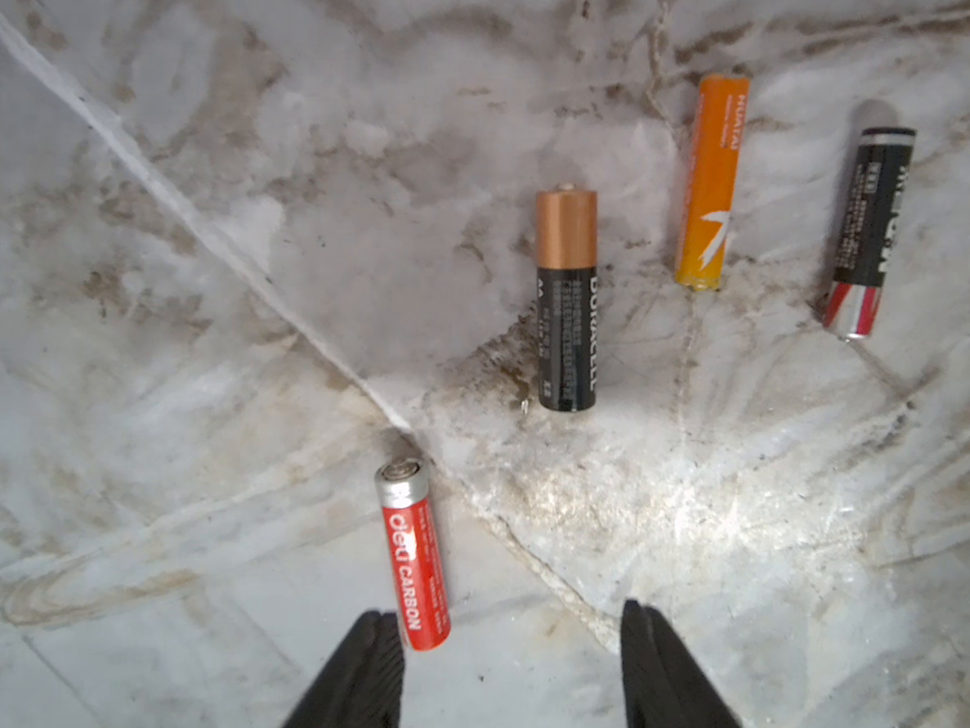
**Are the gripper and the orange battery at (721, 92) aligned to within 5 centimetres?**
nope

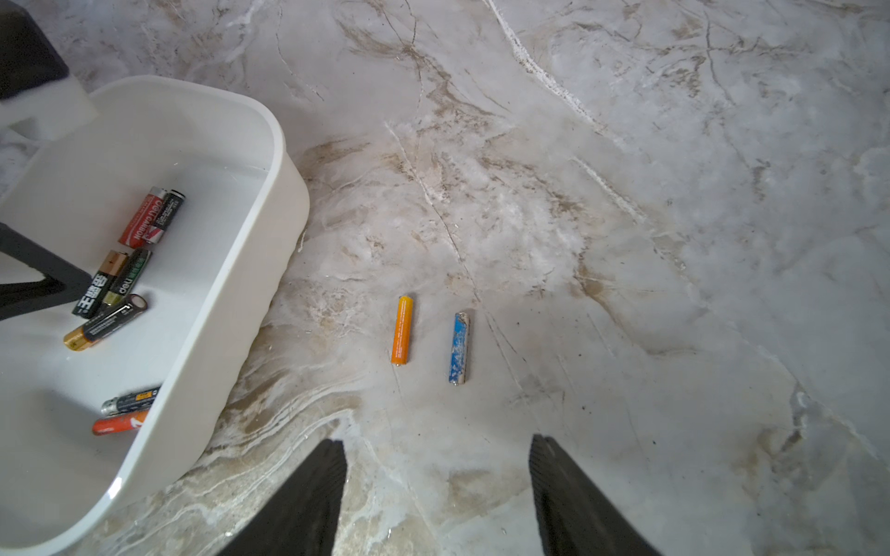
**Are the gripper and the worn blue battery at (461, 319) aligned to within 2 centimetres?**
nope

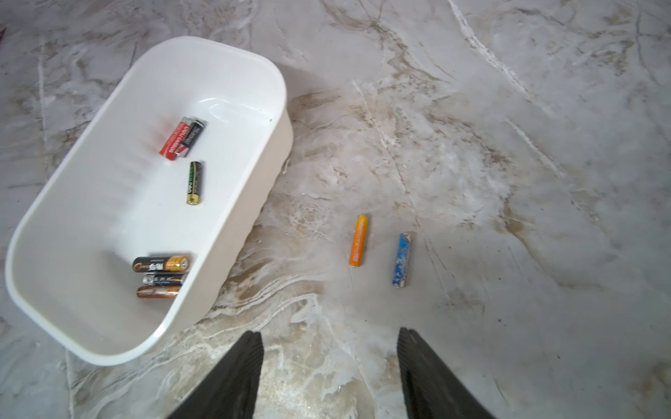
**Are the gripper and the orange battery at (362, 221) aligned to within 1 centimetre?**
nope

